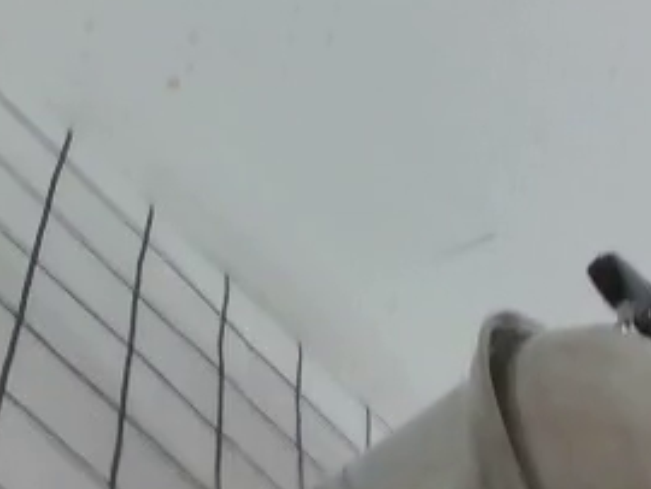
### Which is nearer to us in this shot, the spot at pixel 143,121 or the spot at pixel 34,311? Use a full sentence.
Of the spot at pixel 143,121 and the spot at pixel 34,311, the lower depth value goes to the spot at pixel 34,311.

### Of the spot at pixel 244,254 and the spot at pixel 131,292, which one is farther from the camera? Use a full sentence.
Comparing how far the spot at pixel 131,292 and the spot at pixel 244,254 are from the camera, the farther is the spot at pixel 244,254.

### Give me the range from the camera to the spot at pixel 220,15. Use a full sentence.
The estimated depth of the spot at pixel 220,15 from the camera is 576 millimeters.

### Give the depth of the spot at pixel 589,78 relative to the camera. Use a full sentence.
The distance between the lens and the spot at pixel 589,78 is 623 millimeters.

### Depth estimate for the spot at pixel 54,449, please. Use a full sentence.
From the viewpoint of this photo, the spot at pixel 54,449 is 432 millimeters away.

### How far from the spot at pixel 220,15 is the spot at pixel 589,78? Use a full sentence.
Between the spot at pixel 589,78 and the spot at pixel 220,15, the distance is 161 millimeters.

